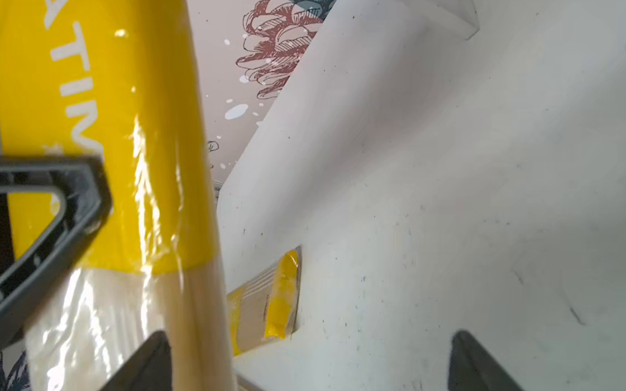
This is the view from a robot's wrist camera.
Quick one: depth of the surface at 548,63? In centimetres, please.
I'd say 21.2 centimetres.

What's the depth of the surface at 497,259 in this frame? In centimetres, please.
I'd estimate 22.1 centimetres.

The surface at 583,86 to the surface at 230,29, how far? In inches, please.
I'd say 22.8 inches.

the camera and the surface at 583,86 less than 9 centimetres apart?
no

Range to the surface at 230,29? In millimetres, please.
The depth is 638 millimetres.

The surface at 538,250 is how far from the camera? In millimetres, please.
200 millimetres.

